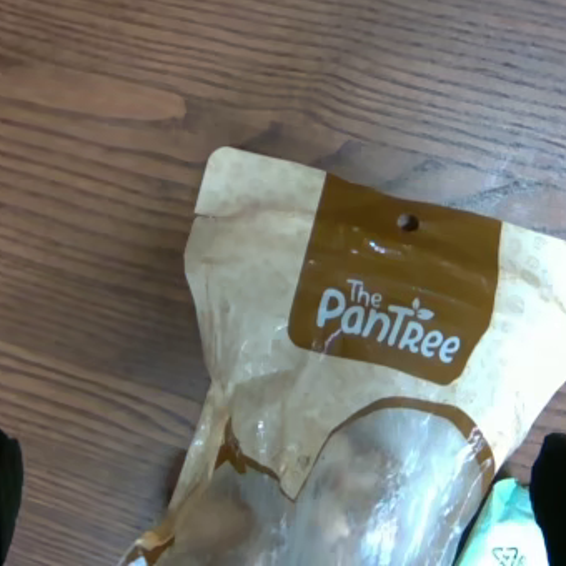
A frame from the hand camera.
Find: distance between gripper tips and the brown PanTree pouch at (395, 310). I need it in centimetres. Approximately 9.9 cm.
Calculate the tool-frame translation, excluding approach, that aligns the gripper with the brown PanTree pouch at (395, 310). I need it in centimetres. Right: 4.3 cm and down: 2.1 cm.
